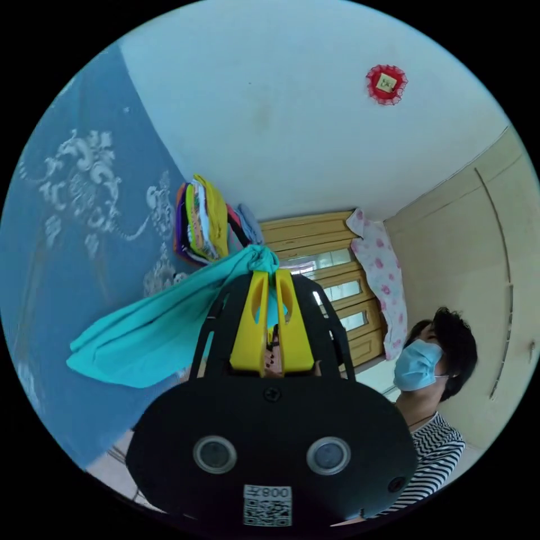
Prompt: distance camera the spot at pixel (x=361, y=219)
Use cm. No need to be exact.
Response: 251 centimetres.

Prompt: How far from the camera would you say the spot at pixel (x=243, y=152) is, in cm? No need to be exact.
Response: 109 centimetres.

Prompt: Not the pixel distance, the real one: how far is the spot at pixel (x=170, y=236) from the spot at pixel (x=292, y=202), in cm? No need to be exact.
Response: 173 centimetres.

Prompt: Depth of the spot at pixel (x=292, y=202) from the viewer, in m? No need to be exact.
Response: 2.10 metres.

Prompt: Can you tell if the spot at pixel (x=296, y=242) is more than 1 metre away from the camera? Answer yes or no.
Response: Yes.

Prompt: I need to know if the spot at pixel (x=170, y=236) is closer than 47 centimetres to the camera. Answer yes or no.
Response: No.

